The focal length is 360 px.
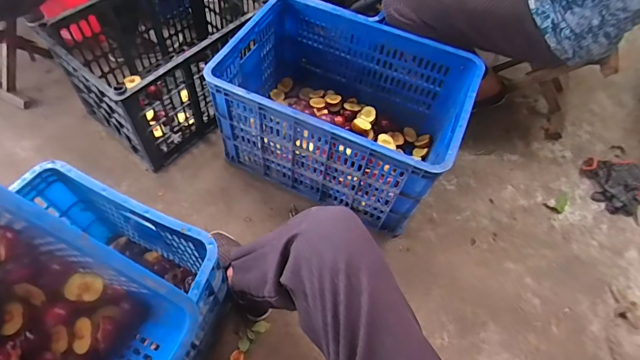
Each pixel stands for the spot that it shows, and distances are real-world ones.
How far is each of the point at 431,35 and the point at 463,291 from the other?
2.024 ft

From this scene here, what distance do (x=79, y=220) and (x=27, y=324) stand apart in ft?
0.931

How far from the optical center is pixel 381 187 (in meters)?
0.804

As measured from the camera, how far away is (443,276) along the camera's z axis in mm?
902

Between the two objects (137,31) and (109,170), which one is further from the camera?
(137,31)

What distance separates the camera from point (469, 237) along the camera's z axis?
3.142ft

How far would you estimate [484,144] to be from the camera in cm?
111.4

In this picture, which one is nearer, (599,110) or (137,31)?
(137,31)

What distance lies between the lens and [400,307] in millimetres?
436

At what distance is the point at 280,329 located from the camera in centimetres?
78.1

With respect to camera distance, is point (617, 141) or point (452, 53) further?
point (617, 141)

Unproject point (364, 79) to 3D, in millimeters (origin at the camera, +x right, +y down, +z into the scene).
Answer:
(123, -285, 1031)

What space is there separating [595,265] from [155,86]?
111.6 cm

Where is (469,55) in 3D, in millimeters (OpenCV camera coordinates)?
(337, -284, 851)

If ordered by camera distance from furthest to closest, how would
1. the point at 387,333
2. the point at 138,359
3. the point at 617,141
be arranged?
the point at 617,141 → the point at 138,359 → the point at 387,333

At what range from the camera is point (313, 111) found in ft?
3.337

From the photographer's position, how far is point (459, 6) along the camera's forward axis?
32.92 inches

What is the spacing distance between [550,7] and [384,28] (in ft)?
1.218

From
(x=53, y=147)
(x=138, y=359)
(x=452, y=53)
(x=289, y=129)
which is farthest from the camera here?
(x=53, y=147)

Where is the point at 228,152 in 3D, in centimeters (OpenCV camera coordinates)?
(-25.7, -7.5, 98.0)

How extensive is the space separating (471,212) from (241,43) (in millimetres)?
729

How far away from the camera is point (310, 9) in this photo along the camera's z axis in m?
0.949

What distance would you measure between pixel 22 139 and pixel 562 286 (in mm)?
1449
